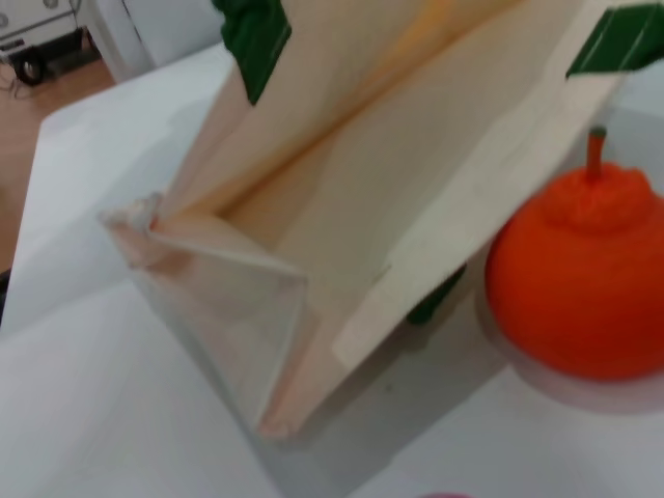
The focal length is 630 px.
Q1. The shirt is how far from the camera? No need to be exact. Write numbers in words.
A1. no shirt visible

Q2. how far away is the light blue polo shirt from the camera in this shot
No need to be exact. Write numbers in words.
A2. no light blue polo shirt in this image

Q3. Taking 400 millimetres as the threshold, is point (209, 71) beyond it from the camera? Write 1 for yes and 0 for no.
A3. 1

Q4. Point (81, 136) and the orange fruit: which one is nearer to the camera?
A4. the orange fruit

